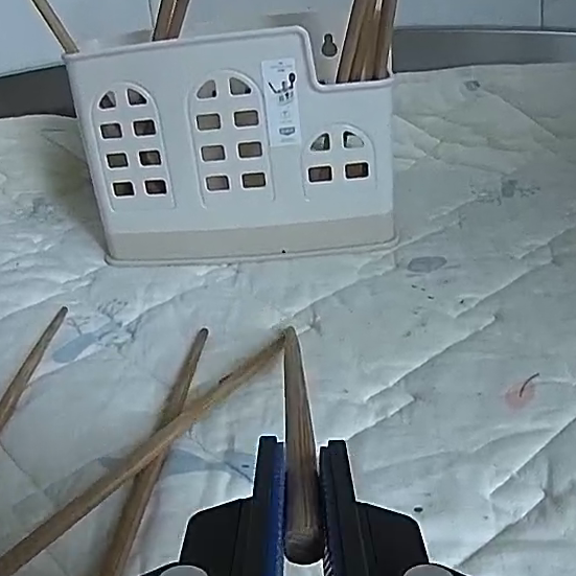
The white utensil holder has a depth from the camera of 36.9 centimeters.
Edge to edge, the white utensil holder spans 18.5 centimeters.
